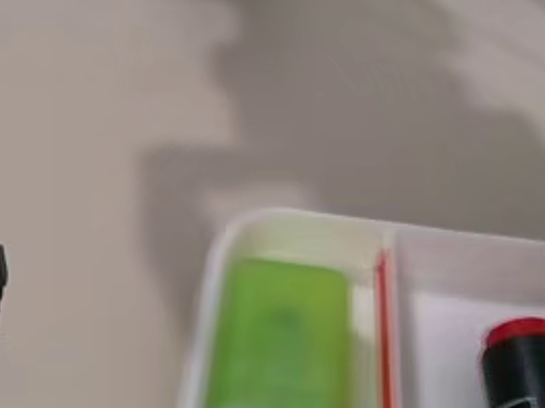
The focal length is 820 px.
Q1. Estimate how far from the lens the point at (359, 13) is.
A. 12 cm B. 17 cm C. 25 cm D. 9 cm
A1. C

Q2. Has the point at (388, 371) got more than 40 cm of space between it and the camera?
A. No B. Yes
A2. A

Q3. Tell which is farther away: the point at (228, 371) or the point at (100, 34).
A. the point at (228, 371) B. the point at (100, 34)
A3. B

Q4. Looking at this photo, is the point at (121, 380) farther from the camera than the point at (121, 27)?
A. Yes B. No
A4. B

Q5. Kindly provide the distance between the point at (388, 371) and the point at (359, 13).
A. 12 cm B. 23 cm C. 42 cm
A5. A

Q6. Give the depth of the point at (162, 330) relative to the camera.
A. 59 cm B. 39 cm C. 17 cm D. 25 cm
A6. C

